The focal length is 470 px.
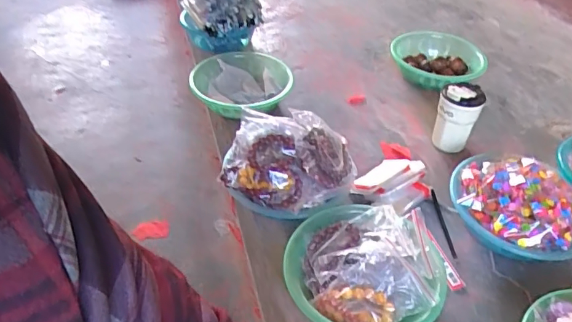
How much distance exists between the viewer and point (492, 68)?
127.4 centimetres

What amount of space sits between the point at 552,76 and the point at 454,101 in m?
0.532

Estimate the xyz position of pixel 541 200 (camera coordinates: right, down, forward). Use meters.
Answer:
(0.414, 0.064, 0.763)

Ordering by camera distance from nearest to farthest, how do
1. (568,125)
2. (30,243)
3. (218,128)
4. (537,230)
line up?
(30,243)
(537,230)
(568,125)
(218,128)

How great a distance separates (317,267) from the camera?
72.6 cm

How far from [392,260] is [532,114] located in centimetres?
68.9

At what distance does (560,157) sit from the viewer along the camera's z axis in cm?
90.1

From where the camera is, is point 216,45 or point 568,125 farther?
point 216,45

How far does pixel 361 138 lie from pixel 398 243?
1.315 feet

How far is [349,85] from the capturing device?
3.949 ft

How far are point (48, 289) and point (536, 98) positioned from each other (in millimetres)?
1175

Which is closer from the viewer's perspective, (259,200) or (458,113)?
(259,200)

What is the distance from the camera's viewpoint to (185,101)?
1499 mm

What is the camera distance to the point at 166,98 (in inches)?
60.25

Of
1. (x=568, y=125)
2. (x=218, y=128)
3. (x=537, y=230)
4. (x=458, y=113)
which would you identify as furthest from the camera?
(x=218, y=128)

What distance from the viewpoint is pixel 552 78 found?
1258 millimetres

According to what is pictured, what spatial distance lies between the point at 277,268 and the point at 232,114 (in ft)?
1.349

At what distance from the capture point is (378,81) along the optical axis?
1.284m

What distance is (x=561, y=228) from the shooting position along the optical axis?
0.752m

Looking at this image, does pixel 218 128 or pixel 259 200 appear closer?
pixel 259 200

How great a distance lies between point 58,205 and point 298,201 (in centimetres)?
61.0

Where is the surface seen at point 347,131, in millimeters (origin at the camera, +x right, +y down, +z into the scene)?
(148, -70, 1130)

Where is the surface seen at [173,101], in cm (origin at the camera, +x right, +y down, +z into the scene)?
(-36.5, -19.4, 152.1)
